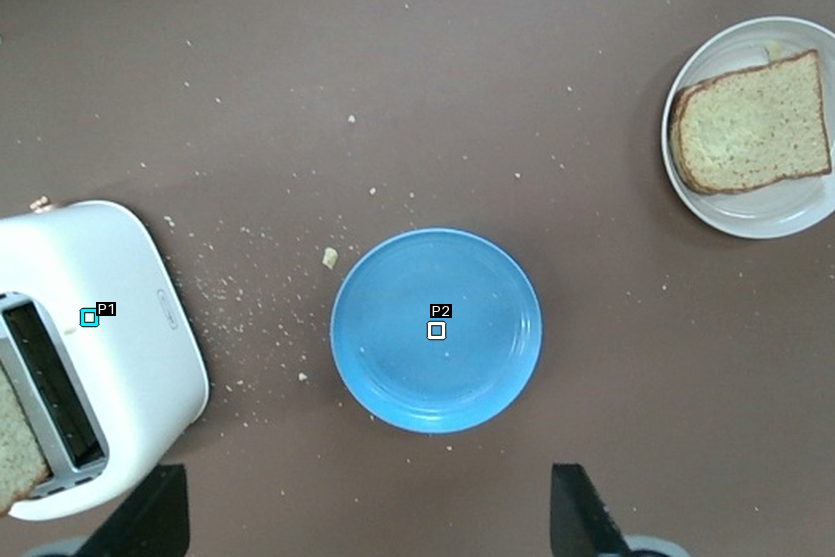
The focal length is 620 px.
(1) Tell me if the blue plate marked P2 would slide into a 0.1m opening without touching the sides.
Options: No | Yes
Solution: No
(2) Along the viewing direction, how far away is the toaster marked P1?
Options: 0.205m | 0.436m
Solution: 0.436m
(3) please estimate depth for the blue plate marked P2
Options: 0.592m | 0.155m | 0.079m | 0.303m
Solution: 0.592m
